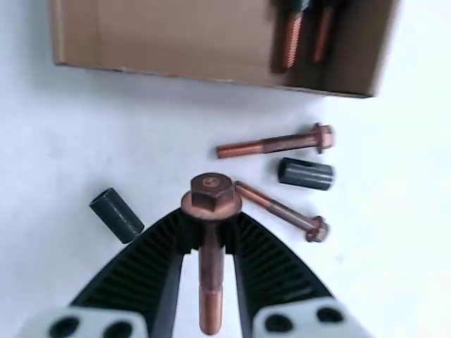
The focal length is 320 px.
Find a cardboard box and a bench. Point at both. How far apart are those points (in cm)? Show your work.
Cardboard box: pixel (141, 36), depth ≈ 20.0 cm
Bench: pixel (64, 148), depth ≈ 21.2 cm
Difference in the image plane ≈ 8.8 cm
Depth difference = 21.2 − 20.0 = 1.2 cm
Straight-line distance = √(difference in the image plane² + depth difference²) = √(8.8² + 1.2²) = 8.9 cm
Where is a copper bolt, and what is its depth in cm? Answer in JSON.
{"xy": [211, 201], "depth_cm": 11.7}
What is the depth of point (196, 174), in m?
0.23
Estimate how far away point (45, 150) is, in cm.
21.1
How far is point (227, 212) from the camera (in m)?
0.12
